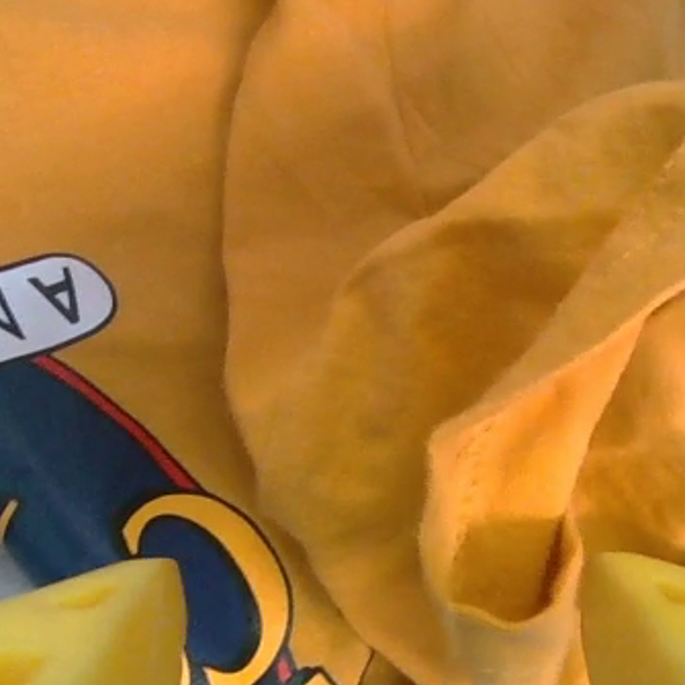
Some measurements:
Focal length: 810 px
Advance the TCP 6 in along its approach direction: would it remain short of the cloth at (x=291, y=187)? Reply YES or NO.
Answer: NO
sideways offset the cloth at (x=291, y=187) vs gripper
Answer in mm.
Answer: 21 mm to the left
